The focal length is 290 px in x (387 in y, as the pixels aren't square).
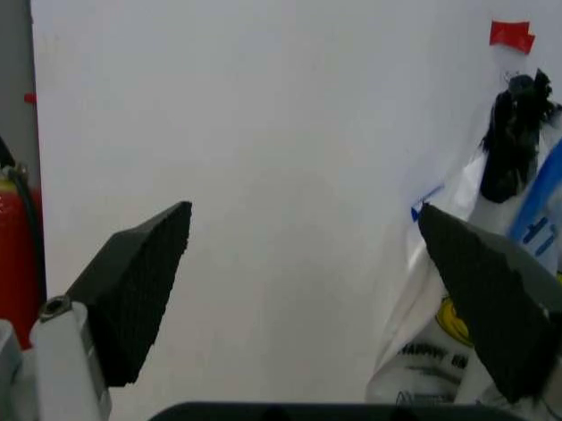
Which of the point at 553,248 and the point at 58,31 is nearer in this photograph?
the point at 553,248

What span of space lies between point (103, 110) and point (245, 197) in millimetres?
278

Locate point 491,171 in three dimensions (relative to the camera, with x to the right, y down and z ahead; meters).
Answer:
(0.311, -0.043, 0.428)

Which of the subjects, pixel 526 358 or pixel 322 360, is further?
pixel 322 360

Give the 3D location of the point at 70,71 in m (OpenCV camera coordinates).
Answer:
(-0.371, -0.184, 0.507)

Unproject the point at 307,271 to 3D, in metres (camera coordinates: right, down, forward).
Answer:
(0.047, 0.079, 0.505)

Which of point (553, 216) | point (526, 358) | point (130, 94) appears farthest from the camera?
point (130, 94)

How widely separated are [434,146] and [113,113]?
1.774ft

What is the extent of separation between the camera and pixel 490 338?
0.088m

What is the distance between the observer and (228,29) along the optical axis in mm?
470

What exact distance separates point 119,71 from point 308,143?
1.112ft

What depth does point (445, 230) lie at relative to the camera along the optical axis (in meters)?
0.110

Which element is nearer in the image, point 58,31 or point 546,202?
point 546,202

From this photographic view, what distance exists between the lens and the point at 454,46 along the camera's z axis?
1.438 feet

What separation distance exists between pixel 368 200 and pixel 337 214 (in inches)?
2.11

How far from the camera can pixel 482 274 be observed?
91 millimetres

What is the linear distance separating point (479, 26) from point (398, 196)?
0.218m

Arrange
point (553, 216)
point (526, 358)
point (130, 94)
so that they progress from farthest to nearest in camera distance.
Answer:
point (130, 94) > point (553, 216) > point (526, 358)

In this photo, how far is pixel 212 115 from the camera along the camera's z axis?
49.0cm

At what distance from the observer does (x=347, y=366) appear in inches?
20.40

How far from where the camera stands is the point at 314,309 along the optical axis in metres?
0.512

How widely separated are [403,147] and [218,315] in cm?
38.7

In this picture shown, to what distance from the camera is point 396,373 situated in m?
0.479
